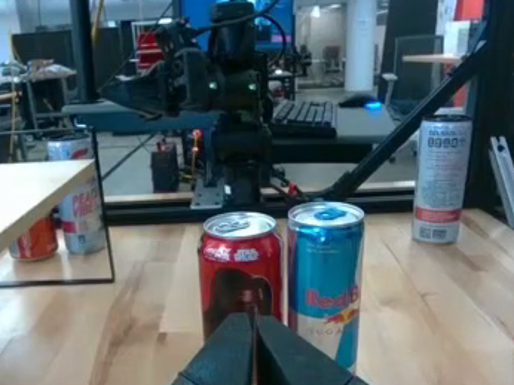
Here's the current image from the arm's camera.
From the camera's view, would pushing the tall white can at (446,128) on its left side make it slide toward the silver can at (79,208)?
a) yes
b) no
b
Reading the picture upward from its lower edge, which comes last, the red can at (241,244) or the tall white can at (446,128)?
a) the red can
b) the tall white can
b
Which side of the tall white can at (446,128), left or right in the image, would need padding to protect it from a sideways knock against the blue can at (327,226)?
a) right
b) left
b
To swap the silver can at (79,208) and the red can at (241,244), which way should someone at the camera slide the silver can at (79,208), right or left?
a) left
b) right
b
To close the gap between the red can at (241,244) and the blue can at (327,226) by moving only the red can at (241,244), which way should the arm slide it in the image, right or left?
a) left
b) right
b
